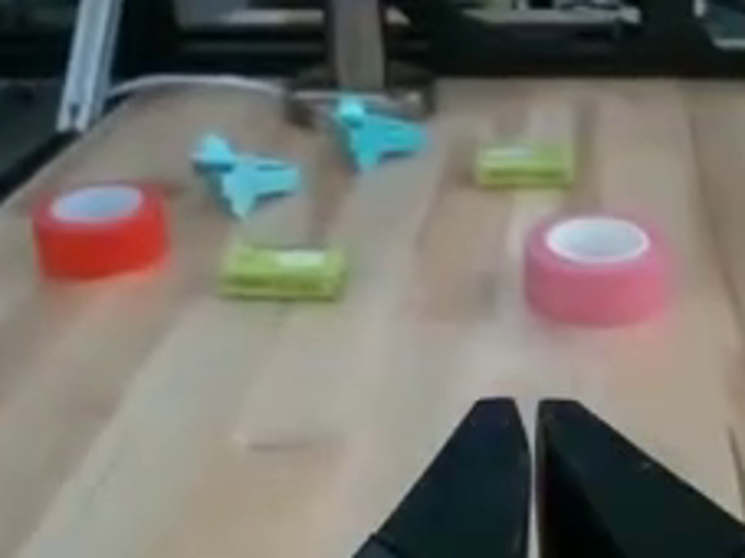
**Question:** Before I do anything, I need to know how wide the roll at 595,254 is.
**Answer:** 2.3 inches

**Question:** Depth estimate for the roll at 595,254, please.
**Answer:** 18.0 inches

